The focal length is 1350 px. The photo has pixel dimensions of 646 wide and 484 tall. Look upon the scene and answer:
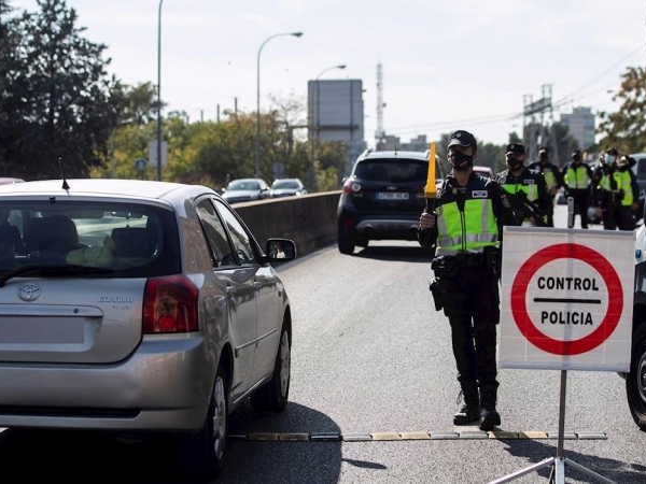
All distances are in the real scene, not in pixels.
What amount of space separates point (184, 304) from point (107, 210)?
69cm

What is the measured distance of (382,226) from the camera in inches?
899

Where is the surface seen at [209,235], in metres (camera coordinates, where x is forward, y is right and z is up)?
(7.24, -0.61, 0.04)

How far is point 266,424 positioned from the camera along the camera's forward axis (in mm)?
8238

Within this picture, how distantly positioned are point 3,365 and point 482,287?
10.2ft

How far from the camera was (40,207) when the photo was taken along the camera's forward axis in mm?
6678

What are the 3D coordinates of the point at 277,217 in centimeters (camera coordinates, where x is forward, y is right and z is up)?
(2377, -80, 43)

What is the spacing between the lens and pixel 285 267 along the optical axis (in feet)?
70.4

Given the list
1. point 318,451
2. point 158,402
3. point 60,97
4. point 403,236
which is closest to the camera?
point 158,402

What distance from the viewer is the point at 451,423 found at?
8276 mm

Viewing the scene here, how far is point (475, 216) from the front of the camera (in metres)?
8.22

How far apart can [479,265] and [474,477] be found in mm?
1740

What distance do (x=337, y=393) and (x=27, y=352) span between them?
137 inches

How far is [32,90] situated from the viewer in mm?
69752

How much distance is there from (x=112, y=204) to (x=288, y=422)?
7.29ft

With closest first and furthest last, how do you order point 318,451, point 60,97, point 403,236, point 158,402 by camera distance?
1. point 158,402
2. point 318,451
3. point 403,236
4. point 60,97

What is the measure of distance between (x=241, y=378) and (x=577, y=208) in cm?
1951

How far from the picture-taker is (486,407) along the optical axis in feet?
26.2

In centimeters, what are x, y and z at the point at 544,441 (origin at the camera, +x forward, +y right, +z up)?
(768, 125, -113)

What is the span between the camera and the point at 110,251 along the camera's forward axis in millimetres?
6538

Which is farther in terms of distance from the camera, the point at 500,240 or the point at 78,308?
the point at 500,240

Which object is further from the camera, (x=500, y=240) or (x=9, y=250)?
(x=500, y=240)

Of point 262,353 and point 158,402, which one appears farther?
point 262,353
